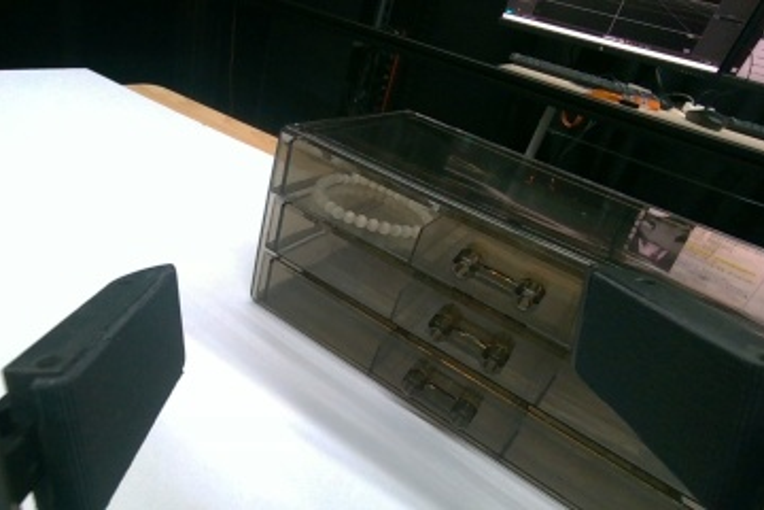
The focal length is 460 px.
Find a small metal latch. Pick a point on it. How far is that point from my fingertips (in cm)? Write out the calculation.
Where the fingertips would meet: at (375, 282), depth ≈ 11.2 cm
Small metal latch: at (450, 326), depth ≈ 20.1 cm
Ahead = object depth - fingertip depth = 20.1 - 11.2 = 8.9 cm
Right of the fingertips ≈ 4.0 cm
Down from the fingertips ≈ 2.4 cm
Straight-line distance = √(ahead² + right² + down²) = √(8.9² + 4.0² + 2.4²) = 10.0 cm
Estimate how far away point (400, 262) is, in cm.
20.6
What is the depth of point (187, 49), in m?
1.339
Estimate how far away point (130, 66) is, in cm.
128.6
